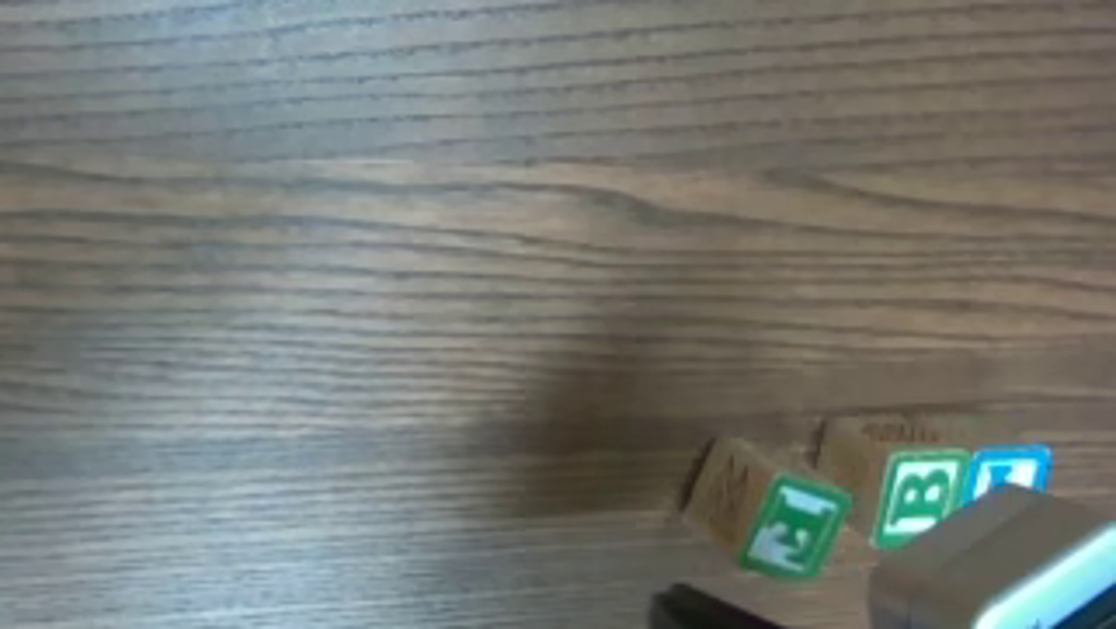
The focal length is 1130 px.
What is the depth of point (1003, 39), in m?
0.33
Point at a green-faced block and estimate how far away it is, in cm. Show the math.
Position in the image: (804, 516)
Edge pixels: (773, 576), (820, 483)
Size in the image = sqrt((820 - 773)**2 + (576 - 483)**2) = 104 px
Physical size ~ 3.0 cm
Depth = focal length * physical size / size in the image = 1130 * 3.0 / 104 = 32.6 cm
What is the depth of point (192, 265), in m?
0.28
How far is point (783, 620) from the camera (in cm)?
36.9
